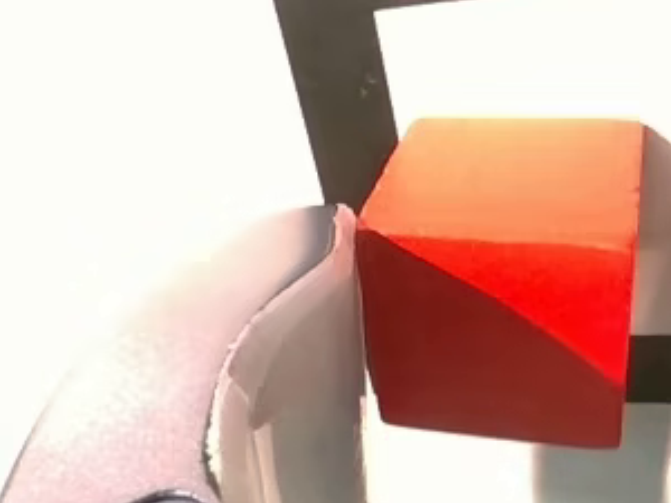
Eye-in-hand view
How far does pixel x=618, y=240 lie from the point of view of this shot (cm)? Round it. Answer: 11 centimeters.
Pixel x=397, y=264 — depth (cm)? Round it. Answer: 12 centimeters.
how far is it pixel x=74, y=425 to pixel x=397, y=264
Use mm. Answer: 51 millimeters.
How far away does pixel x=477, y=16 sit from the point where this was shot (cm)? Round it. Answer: 15 centimeters.
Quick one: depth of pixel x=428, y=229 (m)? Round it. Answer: 0.12 meters.
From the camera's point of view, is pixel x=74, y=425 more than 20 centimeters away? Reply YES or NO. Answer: NO.
